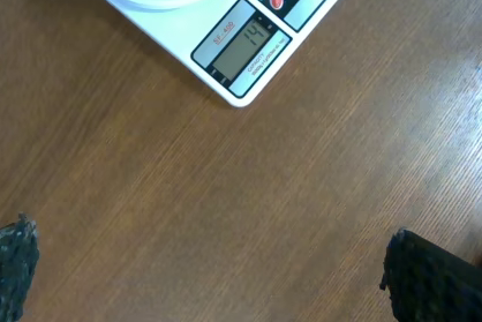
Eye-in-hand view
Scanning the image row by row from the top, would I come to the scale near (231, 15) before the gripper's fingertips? Yes.
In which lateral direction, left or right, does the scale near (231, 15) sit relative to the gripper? Going by the photo, right.
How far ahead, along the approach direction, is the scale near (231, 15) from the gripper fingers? About 24.5 cm.
